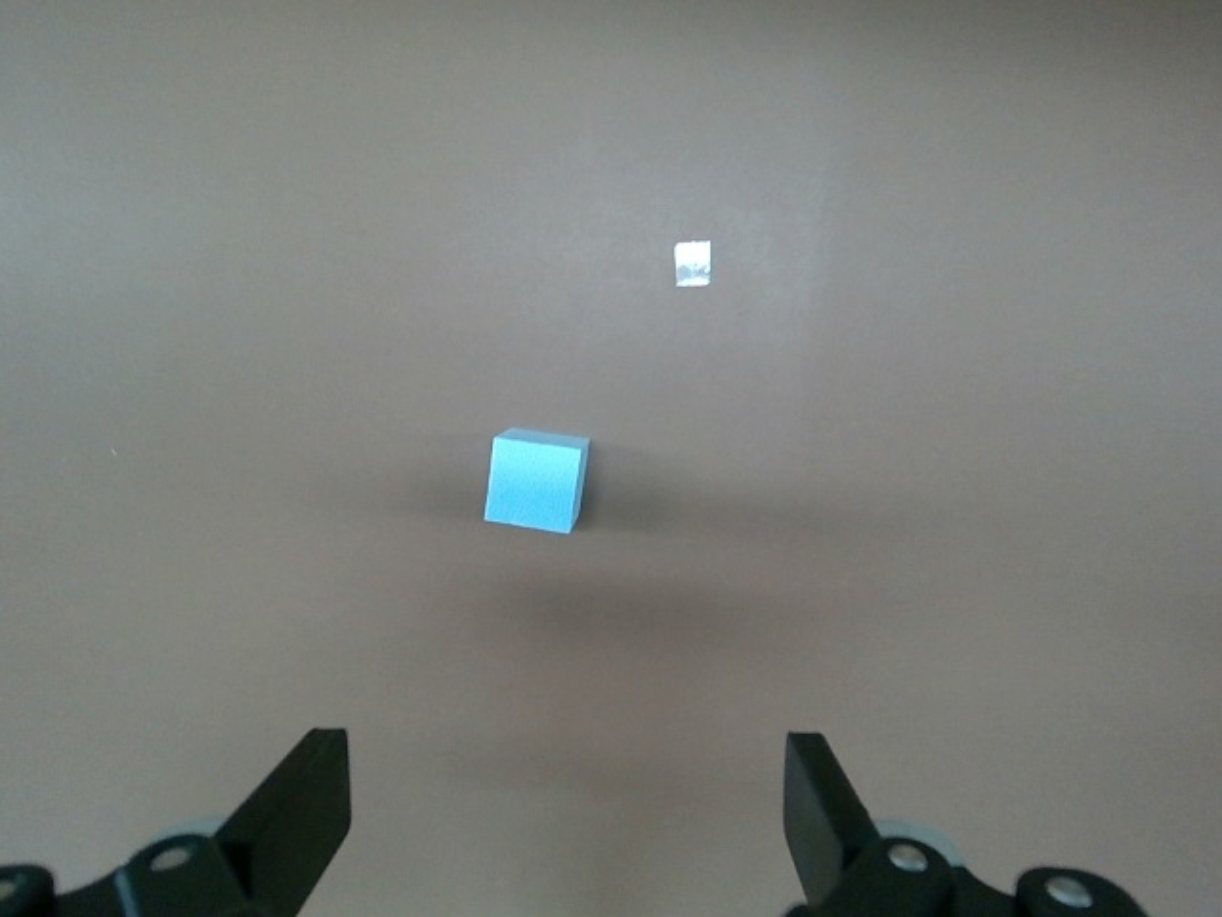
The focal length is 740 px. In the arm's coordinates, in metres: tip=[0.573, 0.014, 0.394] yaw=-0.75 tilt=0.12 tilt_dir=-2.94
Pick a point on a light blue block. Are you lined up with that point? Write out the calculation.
Light blue block: pixel (537, 478)
Going straight down, the gripper lands at: (640, 450)
Offset right in the picture ≈ -0.068 m
Offset up in the picture ≈ -0.008 m
Picture right, in the arm's axes = (cos(yaw), sin(yaw)) = (cos(-0.75), sin(-0.75)) = (0.732, -0.682)
Picture up, in the arm's axes = (-sin(yaw), cos(yaw)) = (0.682, 0.732)
Move = offset right × picture right + offset up × picture up = -0.068 × (0.732, -0.682) + (-0.008) × (0.682, 0.732) = (-0.055, 0.041) m
New position = tip + move = (0.573, 0.014) + (-0.055, 0.041) = (0.518, 0.055) m
Length of the move = √((-0.055)² + 0.041²) = 0.069 m
Lined up (within 0.02 m)? 0.069 ≥ 0.02, so no
